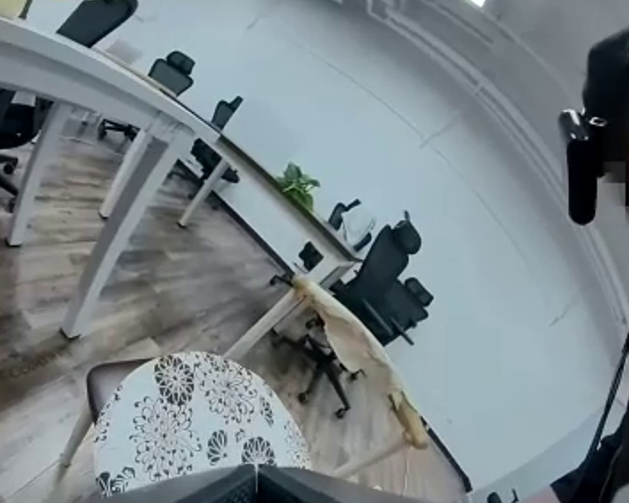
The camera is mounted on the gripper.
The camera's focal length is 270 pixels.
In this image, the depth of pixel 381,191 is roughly 9.9 feet.
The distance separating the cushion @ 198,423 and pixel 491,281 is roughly 10.7 feet.
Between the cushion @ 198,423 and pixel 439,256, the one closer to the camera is the cushion @ 198,423.
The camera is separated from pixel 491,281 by 9.3 feet.
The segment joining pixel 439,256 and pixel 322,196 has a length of 4.6 feet.
